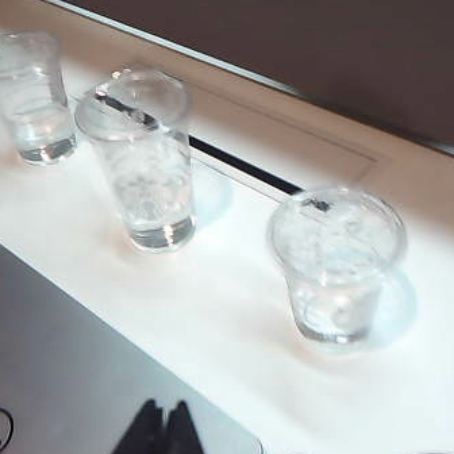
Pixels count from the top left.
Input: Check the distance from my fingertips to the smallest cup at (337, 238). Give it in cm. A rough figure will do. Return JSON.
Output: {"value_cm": 34}
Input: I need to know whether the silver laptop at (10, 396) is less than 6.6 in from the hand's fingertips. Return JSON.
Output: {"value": false}
